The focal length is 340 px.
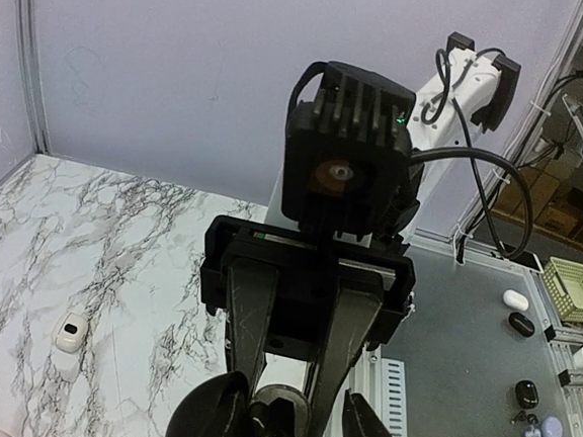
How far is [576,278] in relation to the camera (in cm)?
89.1

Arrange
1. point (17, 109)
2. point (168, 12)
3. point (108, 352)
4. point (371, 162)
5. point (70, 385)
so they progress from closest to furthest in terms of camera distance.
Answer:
point (371, 162) → point (70, 385) → point (108, 352) → point (168, 12) → point (17, 109)

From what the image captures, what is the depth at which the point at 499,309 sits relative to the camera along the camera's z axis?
590 millimetres

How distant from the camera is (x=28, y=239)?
1.548 feet

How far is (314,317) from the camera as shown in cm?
15.3

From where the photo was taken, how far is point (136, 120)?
64.5 centimetres

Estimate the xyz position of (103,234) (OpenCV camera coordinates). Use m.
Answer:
(-0.320, 0.024, 0.523)

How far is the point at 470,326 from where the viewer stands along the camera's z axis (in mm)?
545

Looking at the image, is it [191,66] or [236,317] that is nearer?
[236,317]

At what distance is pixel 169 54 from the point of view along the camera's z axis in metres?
0.554

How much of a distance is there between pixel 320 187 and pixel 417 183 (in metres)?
0.201

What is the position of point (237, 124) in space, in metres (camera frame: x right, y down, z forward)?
(-0.103, -0.179, 0.632)

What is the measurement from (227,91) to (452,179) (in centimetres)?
47.2

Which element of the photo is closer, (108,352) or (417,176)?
(417,176)

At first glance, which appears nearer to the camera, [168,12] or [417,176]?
[417,176]

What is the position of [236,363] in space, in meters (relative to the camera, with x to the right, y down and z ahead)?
(-0.020, 0.052, 0.113)

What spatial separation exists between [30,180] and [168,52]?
39.6 cm

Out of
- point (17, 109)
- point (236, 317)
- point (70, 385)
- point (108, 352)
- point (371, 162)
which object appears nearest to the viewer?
point (371, 162)

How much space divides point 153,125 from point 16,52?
1.231 feet

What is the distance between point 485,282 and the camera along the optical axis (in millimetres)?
643

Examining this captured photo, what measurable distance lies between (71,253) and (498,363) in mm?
752

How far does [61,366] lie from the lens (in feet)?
1.124

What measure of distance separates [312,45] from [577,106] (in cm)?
47.5
